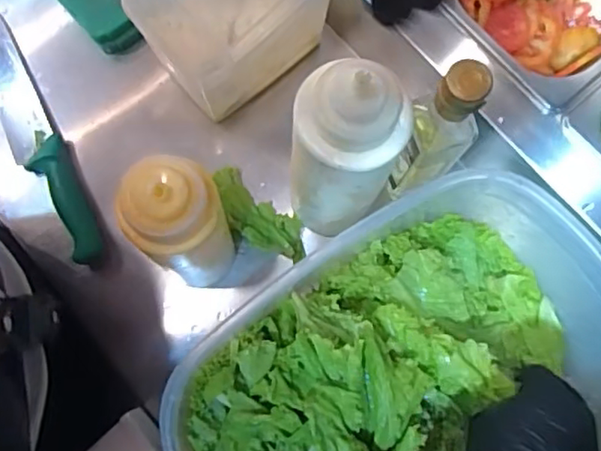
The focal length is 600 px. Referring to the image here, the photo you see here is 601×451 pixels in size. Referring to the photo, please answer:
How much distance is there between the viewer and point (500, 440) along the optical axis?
381 millimetres

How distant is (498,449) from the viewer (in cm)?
37.5

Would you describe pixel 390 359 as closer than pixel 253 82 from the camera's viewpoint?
Yes

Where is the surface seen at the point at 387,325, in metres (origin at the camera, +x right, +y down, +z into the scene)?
(0.069, 0.080, 0.485)

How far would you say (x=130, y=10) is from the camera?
1.737 feet

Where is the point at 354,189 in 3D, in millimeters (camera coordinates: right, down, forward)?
(38, -26, 426)

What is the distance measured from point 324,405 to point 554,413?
149 millimetres

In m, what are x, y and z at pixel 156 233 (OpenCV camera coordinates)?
(-0.090, 0.005, 0.376)

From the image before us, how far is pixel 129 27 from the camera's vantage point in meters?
0.60

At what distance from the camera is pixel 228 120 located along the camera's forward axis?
0.62 m

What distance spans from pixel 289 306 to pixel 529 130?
0.25 m

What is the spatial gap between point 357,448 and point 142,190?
0.750 ft

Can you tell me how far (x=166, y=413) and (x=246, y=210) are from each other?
0.23m

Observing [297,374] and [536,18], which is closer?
[297,374]

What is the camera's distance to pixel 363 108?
0.36 metres

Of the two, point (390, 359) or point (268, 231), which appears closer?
point (390, 359)

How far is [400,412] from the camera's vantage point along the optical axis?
44.9 centimetres

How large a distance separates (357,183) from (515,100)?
194mm

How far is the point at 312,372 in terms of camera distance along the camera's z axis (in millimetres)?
446

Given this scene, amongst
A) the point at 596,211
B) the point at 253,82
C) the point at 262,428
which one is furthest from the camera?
the point at 253,82

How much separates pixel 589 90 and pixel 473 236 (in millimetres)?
156

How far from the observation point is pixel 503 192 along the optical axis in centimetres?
47.5

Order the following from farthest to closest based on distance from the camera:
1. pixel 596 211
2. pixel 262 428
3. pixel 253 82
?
1. pixel 253 82
2. pixel 596 211
3. pixel 262 428
